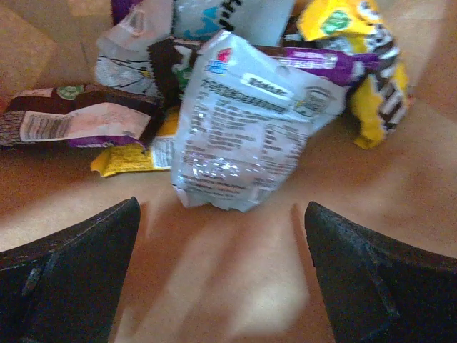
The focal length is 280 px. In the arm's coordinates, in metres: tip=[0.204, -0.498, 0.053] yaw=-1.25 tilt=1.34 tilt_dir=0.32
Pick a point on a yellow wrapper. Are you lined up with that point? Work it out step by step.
Yellow wrapper: pixel (345, 25)
Where the gripper would land if lowered vertically: (220, 224)
Gap right in the image ≈ 0.067 m
Gap up in the image ≈ 0.091 m
Image right, in the arm's axes = (cos(yaw), sin(yaw)) = (cos(-1.25), sin(-1.25)) = (0.315, -0.949)
Image up, in the arm's axes = (-sin(yaw), cos(yaw)) = (0.949, 0.315)
Move = gap right × image right + gap up × image up = 0.067 × (0.315, -0.949) + 0.091 × (0.949, 0.315) = (0.107, -0.035) m
Goal = tip + move = (0.204, -0.498) + (0.107, -0.035) = (0.311, -0.533) m
Length of the move = √(0.107² + (-0.035)²) = 0.113 m
Lined up (within 0.02 m)? 0.113 ≥ 0.02, so no
